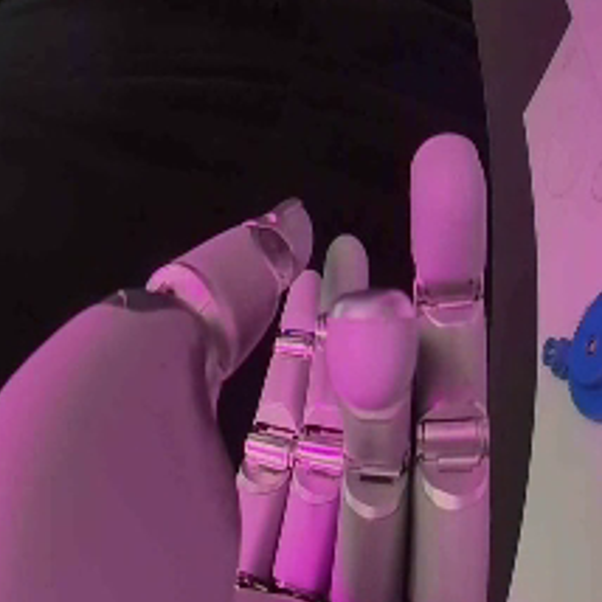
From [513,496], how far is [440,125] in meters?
0.64

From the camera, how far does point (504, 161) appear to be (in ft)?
1.37

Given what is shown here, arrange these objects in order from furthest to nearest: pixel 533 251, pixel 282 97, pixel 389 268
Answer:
pixel 282 97 > pixel 389 268 > pixel 533 251

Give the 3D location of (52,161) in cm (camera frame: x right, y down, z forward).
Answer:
(-57.2, -28.9, 75.8)

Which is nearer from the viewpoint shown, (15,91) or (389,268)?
(389,268)

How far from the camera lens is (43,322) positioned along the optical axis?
2.014ft

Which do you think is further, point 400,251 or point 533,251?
point 400,251

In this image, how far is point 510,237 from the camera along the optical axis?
0.39 m

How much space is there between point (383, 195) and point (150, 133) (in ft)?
1.62

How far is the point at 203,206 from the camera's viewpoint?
687mm

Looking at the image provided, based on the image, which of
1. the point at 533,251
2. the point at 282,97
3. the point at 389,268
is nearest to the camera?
the point at 533,251

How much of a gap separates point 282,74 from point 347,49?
16.4cm

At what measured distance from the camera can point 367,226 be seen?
659 millimetres

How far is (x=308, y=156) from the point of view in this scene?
719 mm

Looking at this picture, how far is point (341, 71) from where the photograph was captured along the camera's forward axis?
2.643ft

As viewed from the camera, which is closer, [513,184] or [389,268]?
[513,184]

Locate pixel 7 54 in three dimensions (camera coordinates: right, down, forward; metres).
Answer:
(-0.964, -0.750, 0.977)

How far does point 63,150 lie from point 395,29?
2.729 feet

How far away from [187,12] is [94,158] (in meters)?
0.45

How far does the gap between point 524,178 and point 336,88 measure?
1.685ft

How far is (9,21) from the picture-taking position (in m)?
1.07

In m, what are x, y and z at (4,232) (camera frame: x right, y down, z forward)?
(-0.670, -0.152, 0.696)

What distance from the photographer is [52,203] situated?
2.338 feet
